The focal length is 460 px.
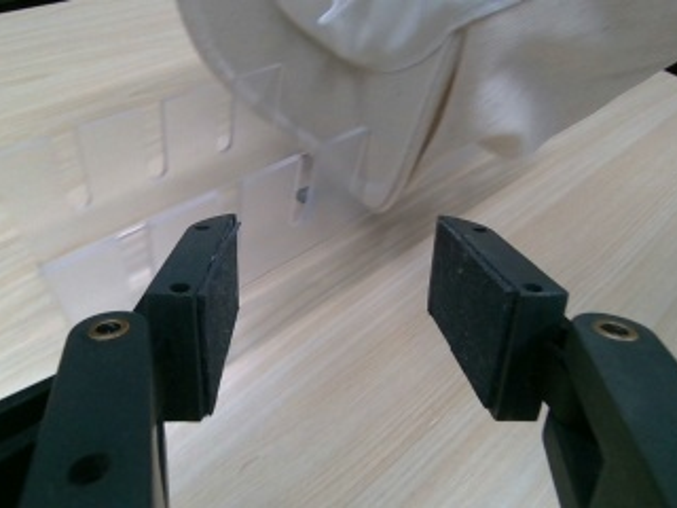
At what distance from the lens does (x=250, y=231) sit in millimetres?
195

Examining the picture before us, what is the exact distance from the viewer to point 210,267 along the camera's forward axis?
0.09 metres

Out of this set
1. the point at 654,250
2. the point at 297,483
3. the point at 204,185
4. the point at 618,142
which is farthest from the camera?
the point at 618,142

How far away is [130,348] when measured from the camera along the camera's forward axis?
67 millimetres

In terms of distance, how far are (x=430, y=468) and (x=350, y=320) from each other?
7.1cm

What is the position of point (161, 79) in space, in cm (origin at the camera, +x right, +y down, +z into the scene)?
(-13.0, -12.8, 32.7)

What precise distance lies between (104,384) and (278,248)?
16.3 cm

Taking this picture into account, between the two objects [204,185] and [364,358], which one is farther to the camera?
[204,185]

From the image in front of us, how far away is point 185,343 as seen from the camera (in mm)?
78

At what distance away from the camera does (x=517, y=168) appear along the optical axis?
31.6 centimetres

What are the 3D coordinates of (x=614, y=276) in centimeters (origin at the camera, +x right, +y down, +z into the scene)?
(15.2, 1.2, 26.3)

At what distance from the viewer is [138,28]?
0.37 meters

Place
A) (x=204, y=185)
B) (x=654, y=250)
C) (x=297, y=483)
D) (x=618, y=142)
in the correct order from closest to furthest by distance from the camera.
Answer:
(x=297, y=483) → (x=204, y=185) → (x=654, y=250) → (x=618, y=142)

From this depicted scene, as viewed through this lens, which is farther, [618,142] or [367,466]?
[618,142]

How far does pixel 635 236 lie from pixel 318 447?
0.23 metres

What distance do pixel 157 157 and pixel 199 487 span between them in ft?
0.51

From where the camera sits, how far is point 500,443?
0.19m

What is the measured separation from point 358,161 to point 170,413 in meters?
0.16

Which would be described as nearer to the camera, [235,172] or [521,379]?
[521,379]

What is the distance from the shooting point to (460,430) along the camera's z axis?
19.4 cm

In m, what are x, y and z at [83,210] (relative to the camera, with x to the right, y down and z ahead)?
(-0.119, -0.020, 0.205)

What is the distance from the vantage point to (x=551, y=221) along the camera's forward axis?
0.28 metres

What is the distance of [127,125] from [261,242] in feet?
0.25
